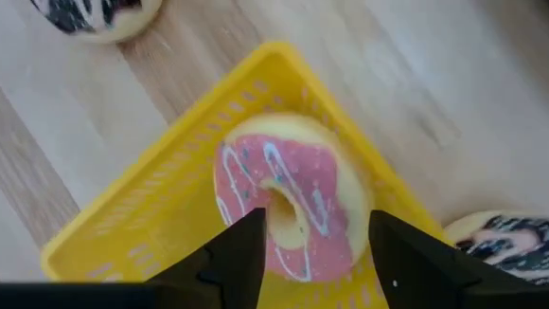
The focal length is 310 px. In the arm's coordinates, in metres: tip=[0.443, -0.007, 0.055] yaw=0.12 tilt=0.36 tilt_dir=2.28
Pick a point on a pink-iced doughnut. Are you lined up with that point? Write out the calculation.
Pink-iced doughnut: pixel (284, 169)
Going straight down, the gripper lands at: (321, 217)
Gap right in the picture ≈ -0.014 m
Gap up in the picture ≈ 0.018 m
Picture right, in the arm's axes = (cos(yaw), sin(yaw)) = (cos(0.12), sin(0.12)) = (0.993, 0.120)
Picture up, in the arm's axes = (-sin(yaw), cos(yaw)) = (-0.120, 0.993)
Move = gap right * picture right + gap up * picture up = -0.014 * (0.993, 0.120) + 0.018 * (-0.120, 0.993) = (-0.016, 0.016) m
New position = tip + move = (0.443, -0.007) + (-0.016, 0.016) = (0.427, 0.009) m
Length of the move = sqrt((-0.016)^2 + 0.016^2) = 0.023 m
Lined up (within 0.02 m)? 0.023 >= 0.02, so no
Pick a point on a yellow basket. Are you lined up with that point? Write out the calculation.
Yellow basket: pixel (151, 219)
Going straight down, the gripper lands at: (321, 217)
Gap right in the picture ≈ -0.107 m
Gap up in the picture ≈ -0.016 m
Picture right, in the arm's axes = (cos(yaw), sin(yaw)) = (cos(0.12), sin(0.12)) = (0.993, 0.120)
Picture up, in the arm's axes = (-sin(yaw), cos(yaw)) = (-0.120, 0.993)
Move = gap right * picture right + gap up * picture up = -0.107 * (0.993, 0.120) + (-0.016) * (-0.120, 0.993) = (-0.104, -0.029) m
New position = tip + move = (0.443, -0.007) + (-0.104, -0.029) = (0.339, -0.036) m
Length of the move = sqrt((-0.104)^2 + (-0.029)^2) = 0.108 m
Lined up (within 0.02 m)? 0.108 >= 0.02, so no
